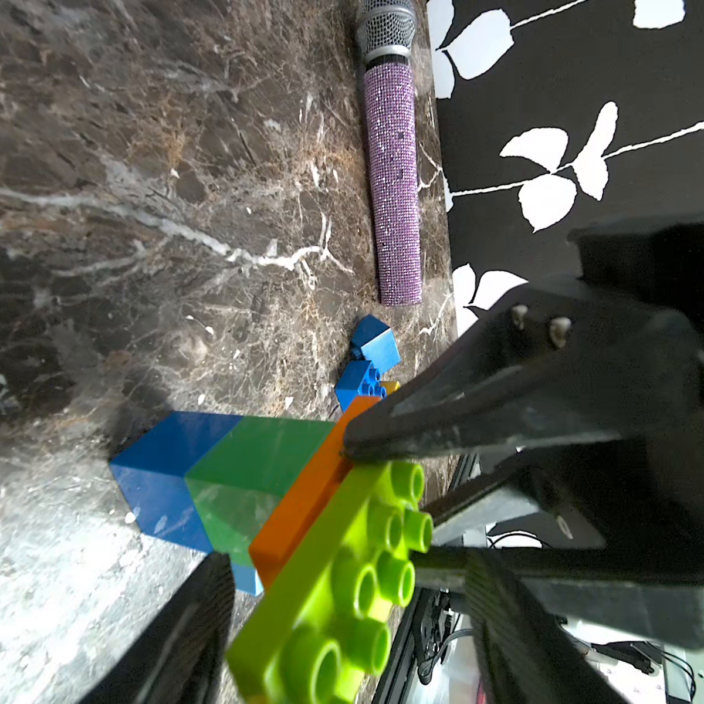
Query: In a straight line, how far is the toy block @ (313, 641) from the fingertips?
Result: 28mm.
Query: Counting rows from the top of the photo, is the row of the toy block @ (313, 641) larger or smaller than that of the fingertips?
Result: Larger.
